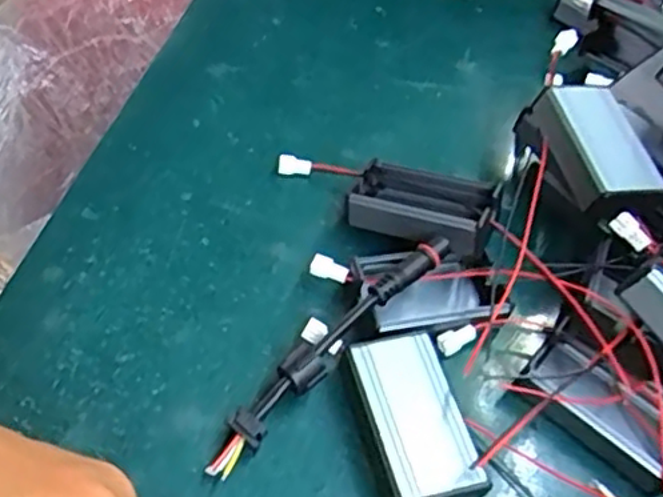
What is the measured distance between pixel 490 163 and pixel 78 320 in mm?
186

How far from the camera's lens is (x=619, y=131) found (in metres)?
0.297

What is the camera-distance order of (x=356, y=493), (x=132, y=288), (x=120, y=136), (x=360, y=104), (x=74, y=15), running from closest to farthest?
(x=356, y=493) < (x=132, y=288) < (x=120, y=136) < (x=360, y=104) < (x=74, y=15)

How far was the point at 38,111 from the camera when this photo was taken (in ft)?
2.122

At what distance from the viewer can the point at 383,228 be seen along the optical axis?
290 millimetres

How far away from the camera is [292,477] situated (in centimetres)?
24.2

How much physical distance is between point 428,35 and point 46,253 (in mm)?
224

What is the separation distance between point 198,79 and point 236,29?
0.138 feet

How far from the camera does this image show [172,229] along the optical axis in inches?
11.38

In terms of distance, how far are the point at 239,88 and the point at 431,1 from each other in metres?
0.132

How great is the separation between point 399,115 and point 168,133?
0.106 m

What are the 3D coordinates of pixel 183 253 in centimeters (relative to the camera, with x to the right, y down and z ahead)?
(-5.6, 0.2, 28.3)

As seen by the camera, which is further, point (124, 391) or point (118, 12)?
point (118, 12)

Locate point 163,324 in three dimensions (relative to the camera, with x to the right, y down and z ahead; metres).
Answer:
(-0.059, 0.026, 0.264)

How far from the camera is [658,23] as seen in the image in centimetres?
34.1

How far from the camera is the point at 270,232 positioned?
0.294 m

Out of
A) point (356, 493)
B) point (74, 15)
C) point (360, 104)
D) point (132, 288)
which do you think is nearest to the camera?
point (356, 493)

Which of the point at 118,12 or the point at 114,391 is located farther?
the point at 118,12

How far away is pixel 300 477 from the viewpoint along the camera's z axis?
0.798 feet

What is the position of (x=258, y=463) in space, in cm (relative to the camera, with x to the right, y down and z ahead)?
(-2.4, 6.6, 24.2)

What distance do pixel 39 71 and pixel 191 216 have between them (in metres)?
0.424

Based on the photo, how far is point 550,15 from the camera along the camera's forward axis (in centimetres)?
41.1
